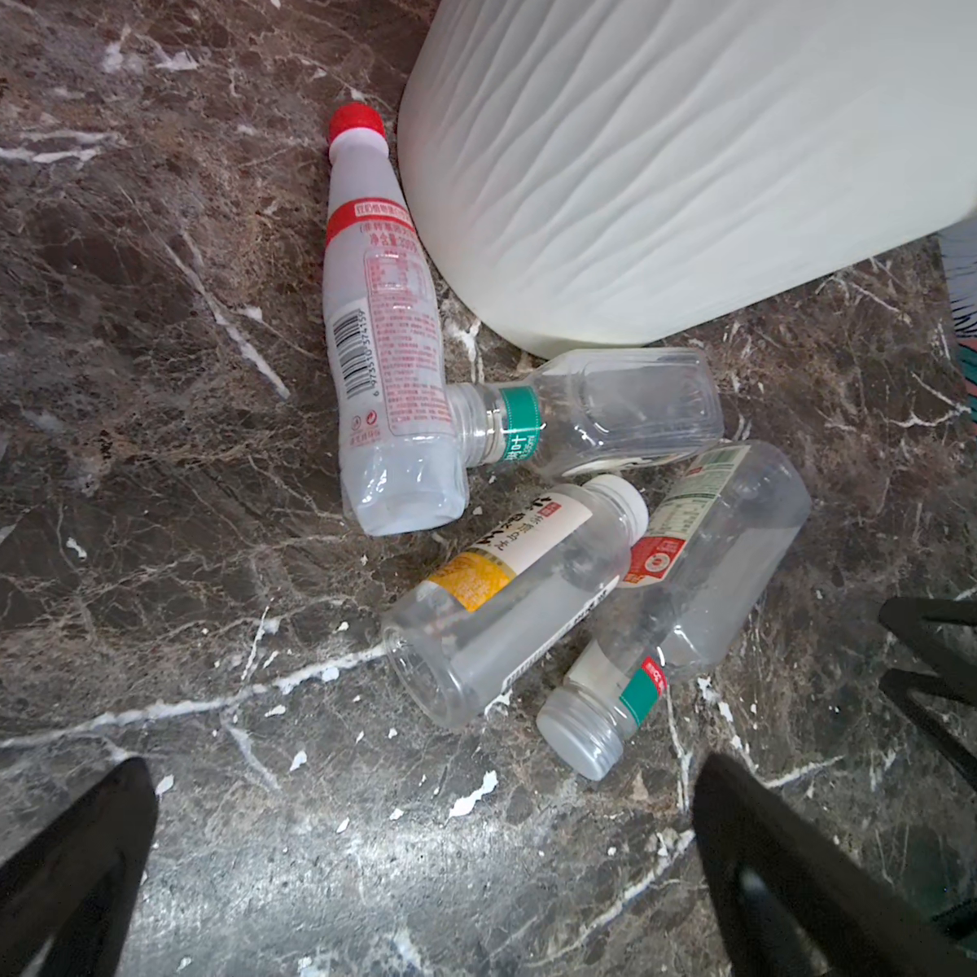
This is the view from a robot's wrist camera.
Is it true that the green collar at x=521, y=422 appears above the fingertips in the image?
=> Yes
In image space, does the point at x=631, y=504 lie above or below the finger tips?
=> Above
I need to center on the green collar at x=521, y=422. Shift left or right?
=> Right
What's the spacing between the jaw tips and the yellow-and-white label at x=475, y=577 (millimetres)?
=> About 149 millimetres
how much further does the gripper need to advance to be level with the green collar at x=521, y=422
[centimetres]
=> About 19.2 centimetres
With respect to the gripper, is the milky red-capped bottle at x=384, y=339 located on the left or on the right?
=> Left
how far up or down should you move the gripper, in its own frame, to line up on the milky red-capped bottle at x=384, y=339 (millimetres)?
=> Up 30 millimetres
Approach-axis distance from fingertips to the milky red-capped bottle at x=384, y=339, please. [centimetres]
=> About 17.1 centimetres
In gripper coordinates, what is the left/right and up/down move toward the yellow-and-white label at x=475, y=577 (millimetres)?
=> Right 24 millimetres; down 59 millimetres
